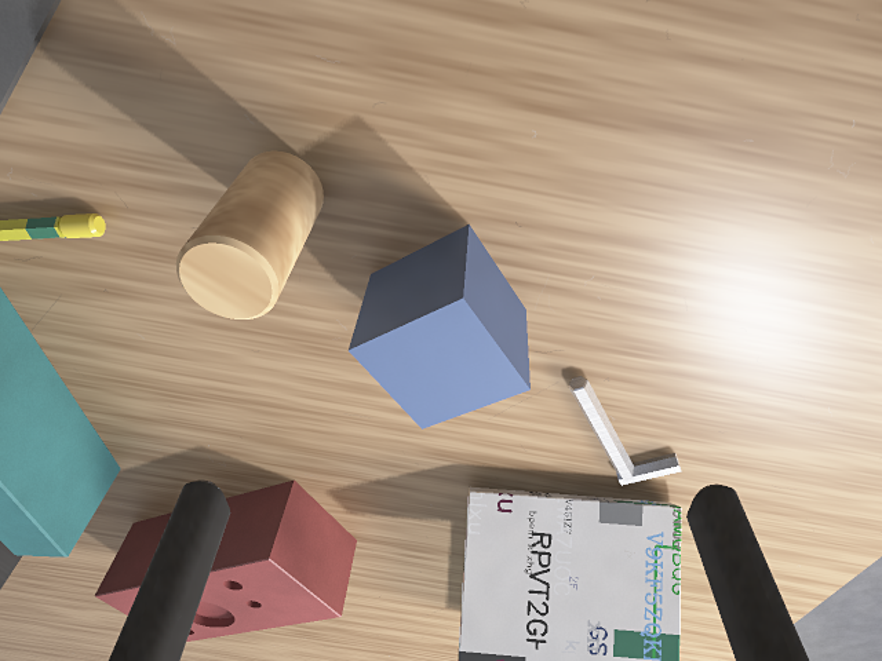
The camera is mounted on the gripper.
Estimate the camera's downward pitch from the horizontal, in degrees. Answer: 50
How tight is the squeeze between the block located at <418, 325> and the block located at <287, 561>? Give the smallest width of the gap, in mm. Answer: 108
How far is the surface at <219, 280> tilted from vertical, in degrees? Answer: 90
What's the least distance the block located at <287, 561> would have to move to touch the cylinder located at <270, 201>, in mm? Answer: 137
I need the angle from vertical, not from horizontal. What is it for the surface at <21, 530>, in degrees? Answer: 90
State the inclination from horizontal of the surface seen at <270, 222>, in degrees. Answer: 90
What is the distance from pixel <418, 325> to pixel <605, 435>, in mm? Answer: 107
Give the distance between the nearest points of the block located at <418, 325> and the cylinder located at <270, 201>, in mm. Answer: 26
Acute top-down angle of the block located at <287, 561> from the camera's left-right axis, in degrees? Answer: 27
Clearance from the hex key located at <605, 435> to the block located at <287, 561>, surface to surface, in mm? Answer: 137
